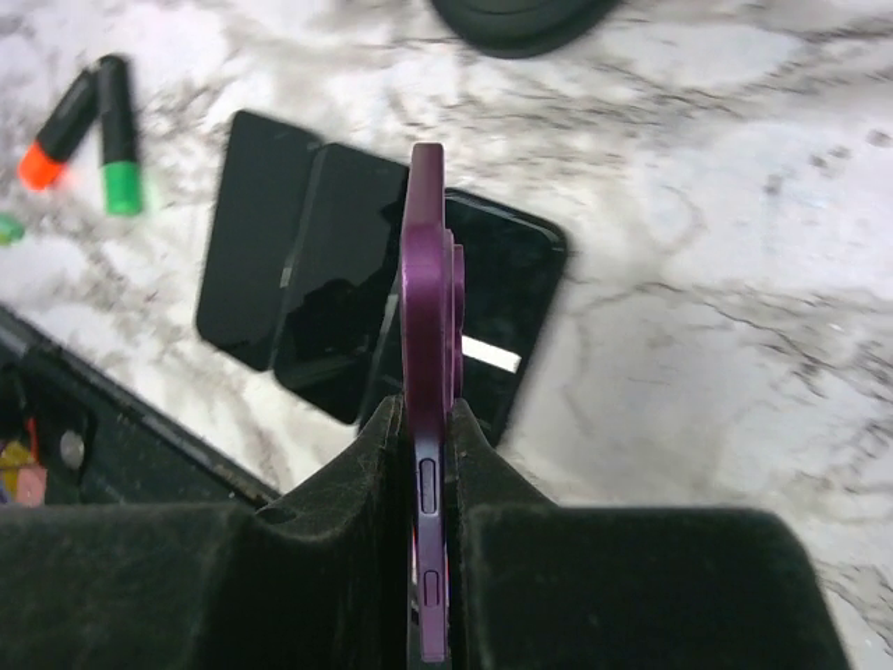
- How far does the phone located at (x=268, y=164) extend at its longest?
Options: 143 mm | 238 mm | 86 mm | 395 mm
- 143 mm
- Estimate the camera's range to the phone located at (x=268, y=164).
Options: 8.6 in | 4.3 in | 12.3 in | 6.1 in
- 12.3 in
